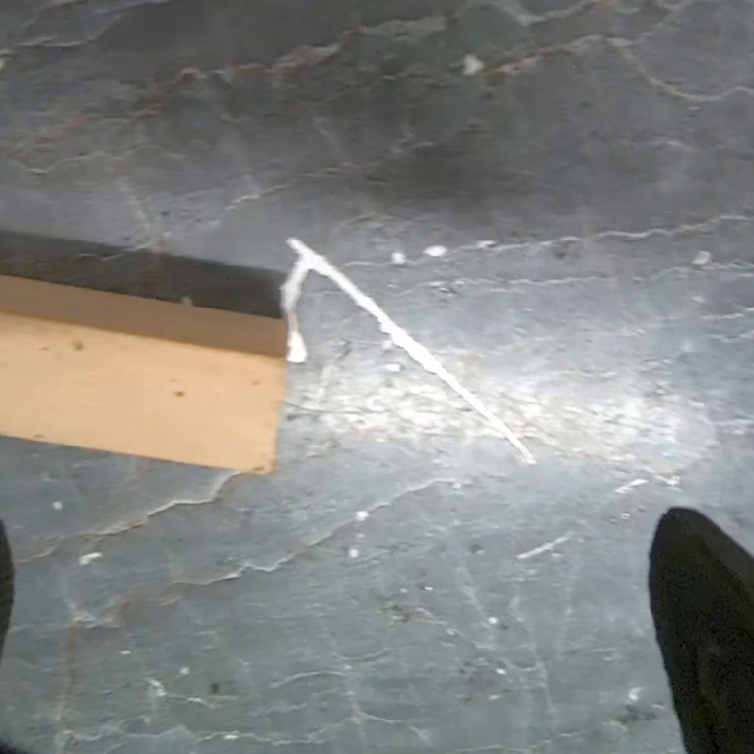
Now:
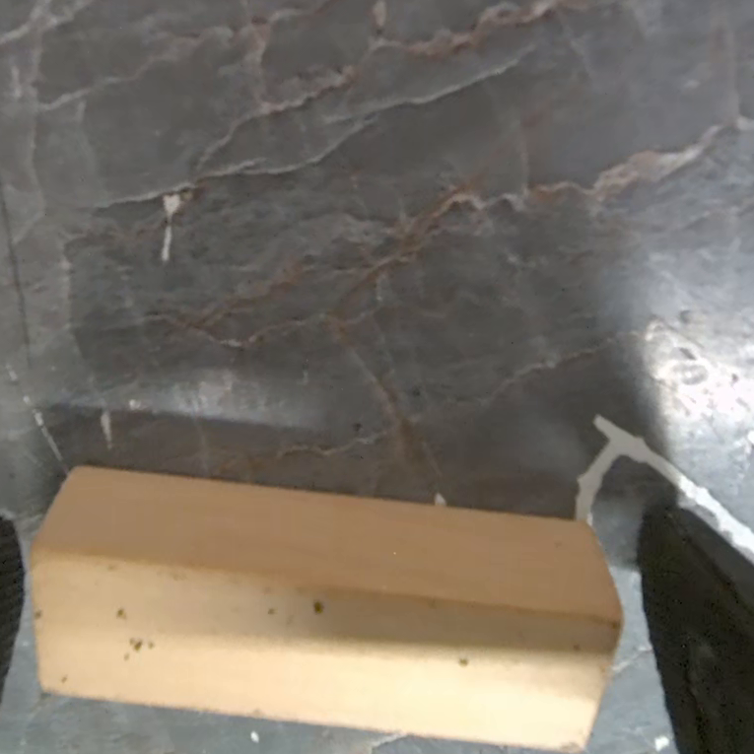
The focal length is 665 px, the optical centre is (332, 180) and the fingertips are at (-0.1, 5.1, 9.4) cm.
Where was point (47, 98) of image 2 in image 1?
out of view
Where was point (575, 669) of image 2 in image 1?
[257, 403]
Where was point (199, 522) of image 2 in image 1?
[3, 291]
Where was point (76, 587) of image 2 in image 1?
out of view
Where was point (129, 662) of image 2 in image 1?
out of view
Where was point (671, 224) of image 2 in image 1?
[326, 96]
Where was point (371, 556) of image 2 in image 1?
[123, 321]
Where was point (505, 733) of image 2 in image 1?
[214, 457]
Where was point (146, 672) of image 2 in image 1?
out of view
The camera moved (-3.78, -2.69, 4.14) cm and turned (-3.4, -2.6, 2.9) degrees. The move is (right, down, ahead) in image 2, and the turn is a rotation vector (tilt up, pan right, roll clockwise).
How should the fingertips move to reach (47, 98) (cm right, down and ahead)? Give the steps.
Match in image 1: out of view, so can't triangulate
Estimated depth ≈ 7.9 cm
Right of the camera = (x - centre x) * depth / focal length = (47 - 332) * 7.9 / 665 = -3.4 cm
Down from the camera = (y - centre y) * depth / focal length = (98 - 180) * 7.9 / 665 = -1.0 cm
From the fingertips = (right, down, depth) - fingertips = (-3.4, -1.0, 7.9) - (-0.1, 5.1, 9.4) = (-3.3, -6.1, -1.5) cm
If I closed now, would that point be between the fingertips? no
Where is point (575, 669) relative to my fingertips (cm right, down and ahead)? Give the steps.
Match in image 1: (257, 403)
Lens distortion: small
With the camera's turn undone = (257, 403) rotated by (3.4, 2.6, -2.9) degrees = (299, 362)
Parallax in y = 362 - 669 = -307 px
Pixels from centre = 362 - 180 = 182 px
Depth = (focal length * move down - pixels from centre * move ahead) / parallax = (665 * (-2.69) - 182 * 4.14) / (-307) = (-1788.85 - 753.48) / (-307) = -2542.33 / (-307) = 8.3 cm
Right of the camera ≈ 3.0 cm
Down from the camera ≈ 5.7 cm
From the fingertips = (right, down, depth) - fingertips = (3.0, 5.7, 8.3) - (-0.1, 5.1, 9.4) = (3.1, 0.6, -1.1) cm
If I closed now, would that point be between the fingertips? maybe
